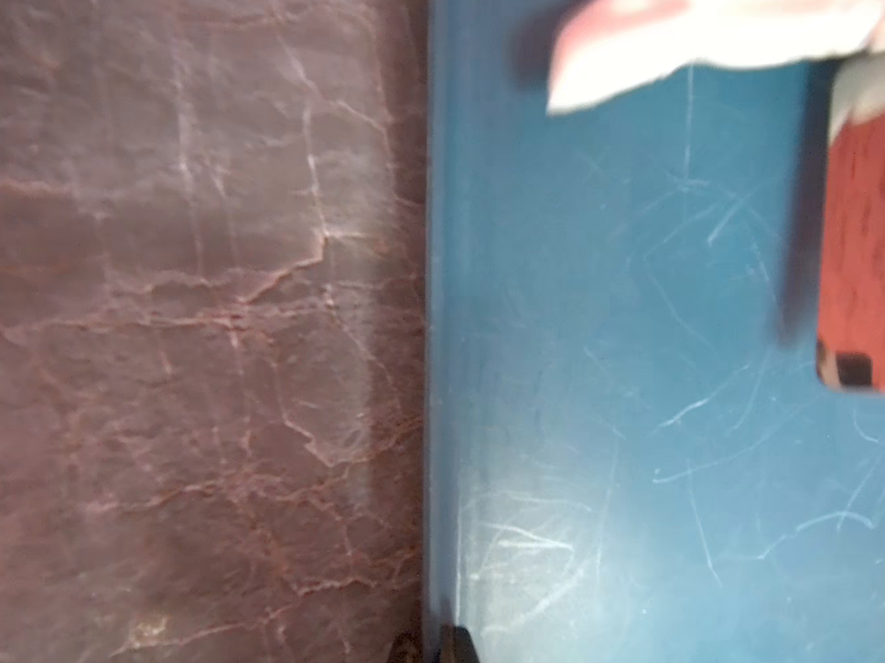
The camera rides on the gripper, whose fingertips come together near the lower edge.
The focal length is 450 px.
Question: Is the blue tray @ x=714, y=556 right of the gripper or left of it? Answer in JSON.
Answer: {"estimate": "right"}

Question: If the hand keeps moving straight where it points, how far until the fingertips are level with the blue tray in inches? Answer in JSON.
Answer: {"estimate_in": 0.7}

